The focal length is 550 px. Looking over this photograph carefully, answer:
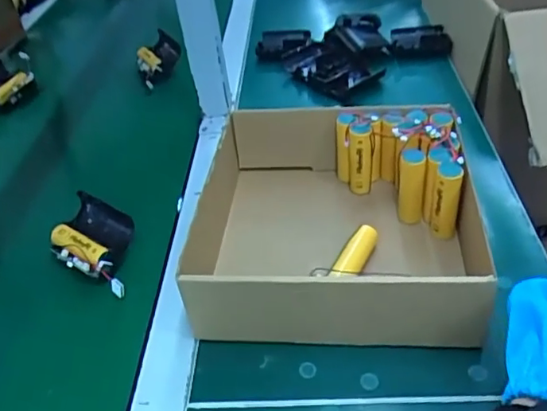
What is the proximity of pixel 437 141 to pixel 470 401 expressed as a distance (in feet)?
0.756

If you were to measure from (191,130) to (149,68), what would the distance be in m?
0.210

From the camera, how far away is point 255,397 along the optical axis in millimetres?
408

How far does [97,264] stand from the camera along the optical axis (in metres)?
0.509

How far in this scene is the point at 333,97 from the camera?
741 mm

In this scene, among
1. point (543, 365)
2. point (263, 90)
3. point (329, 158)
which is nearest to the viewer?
point (543, 365)

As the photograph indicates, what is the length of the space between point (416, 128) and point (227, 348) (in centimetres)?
26.1

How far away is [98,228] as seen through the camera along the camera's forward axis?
533 millimetres

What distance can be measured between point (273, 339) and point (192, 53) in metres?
0.386

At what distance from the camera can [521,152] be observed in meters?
0.730

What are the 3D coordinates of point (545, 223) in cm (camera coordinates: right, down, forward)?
(41.1, 2.7, 83.8)

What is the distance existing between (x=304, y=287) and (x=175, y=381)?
125mm

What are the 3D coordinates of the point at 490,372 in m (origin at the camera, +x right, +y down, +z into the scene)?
(0.157, 0.121, 0.402)

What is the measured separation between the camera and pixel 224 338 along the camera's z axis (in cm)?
44.3

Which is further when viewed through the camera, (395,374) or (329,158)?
(329,158)

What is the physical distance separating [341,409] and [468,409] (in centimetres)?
8.8

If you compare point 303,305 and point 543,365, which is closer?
point 543,365

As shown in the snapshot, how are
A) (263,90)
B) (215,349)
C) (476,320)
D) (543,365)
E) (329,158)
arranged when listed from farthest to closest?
(263,90) > (329,158) > (215,349) > (476,320) > (543,365)

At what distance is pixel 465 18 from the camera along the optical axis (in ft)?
3.254

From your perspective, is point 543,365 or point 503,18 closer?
point 543,365

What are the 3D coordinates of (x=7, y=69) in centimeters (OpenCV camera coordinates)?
(-42.6, -21.7, 88.5)

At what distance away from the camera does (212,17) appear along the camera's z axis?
2.125 ft

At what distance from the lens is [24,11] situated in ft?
3.936
